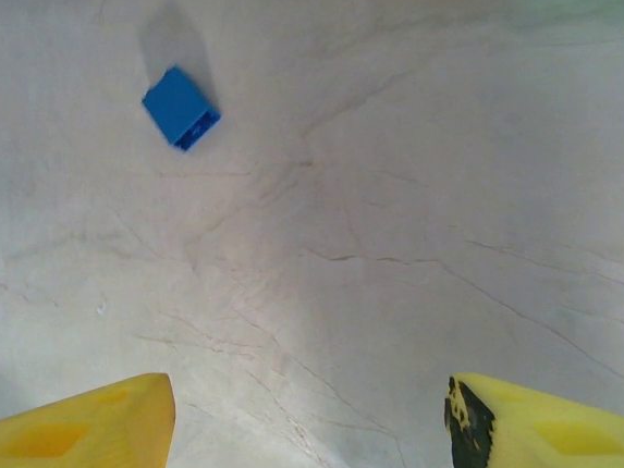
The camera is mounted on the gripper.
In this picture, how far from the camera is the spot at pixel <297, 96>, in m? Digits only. 0.237
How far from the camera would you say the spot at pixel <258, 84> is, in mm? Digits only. 245
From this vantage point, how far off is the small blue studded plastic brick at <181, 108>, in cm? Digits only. 24.3
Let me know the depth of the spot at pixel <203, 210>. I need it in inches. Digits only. 9.8
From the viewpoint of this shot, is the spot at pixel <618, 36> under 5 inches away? No
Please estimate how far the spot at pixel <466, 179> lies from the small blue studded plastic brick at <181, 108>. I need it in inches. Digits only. 6.3
